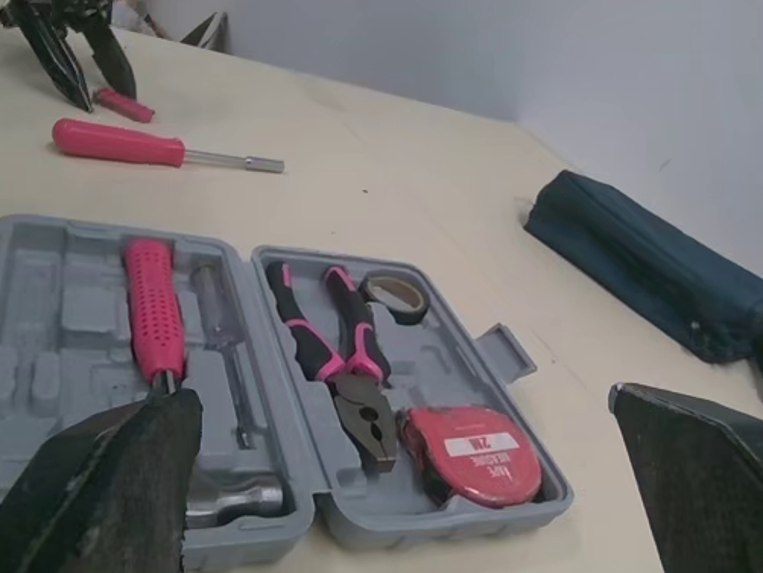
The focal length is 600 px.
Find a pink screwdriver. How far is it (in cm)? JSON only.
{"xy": [75, 136], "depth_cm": 40.4}
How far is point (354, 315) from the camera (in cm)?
33.7
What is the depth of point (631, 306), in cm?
55.9
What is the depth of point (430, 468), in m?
0.268
